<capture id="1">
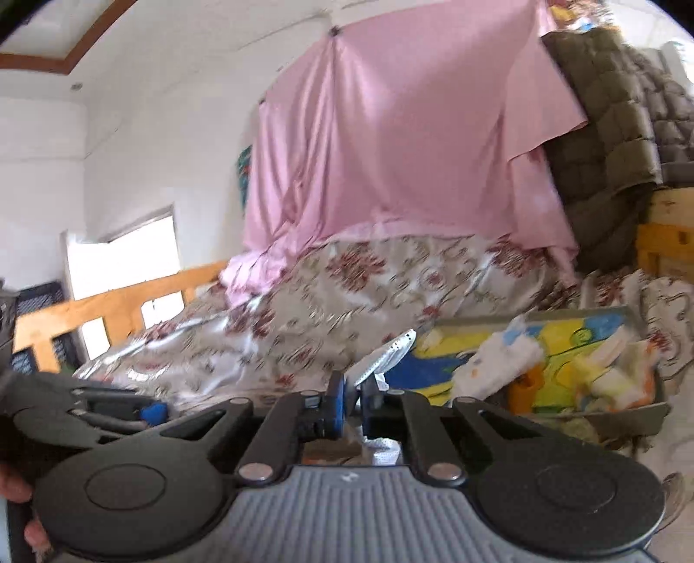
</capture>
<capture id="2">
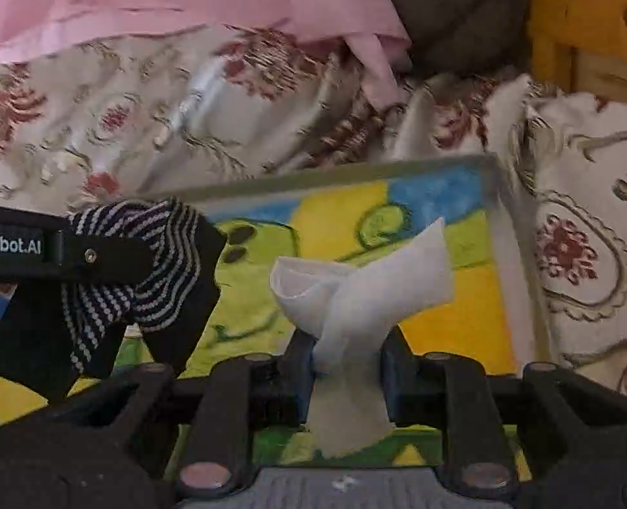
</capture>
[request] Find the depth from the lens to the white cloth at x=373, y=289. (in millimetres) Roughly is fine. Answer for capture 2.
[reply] 118
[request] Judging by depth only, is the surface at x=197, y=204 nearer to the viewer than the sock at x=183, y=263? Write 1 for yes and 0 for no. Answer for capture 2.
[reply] 0
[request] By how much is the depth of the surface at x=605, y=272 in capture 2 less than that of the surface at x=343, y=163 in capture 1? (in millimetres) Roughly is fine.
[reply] 879
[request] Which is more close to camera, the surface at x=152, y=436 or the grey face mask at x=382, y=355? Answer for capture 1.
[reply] surface at x=152, y=436
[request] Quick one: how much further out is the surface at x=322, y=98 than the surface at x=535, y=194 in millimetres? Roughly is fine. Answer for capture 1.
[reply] 431
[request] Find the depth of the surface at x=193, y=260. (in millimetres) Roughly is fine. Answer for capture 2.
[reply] 217
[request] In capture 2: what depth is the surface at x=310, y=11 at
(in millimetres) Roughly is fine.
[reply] 542
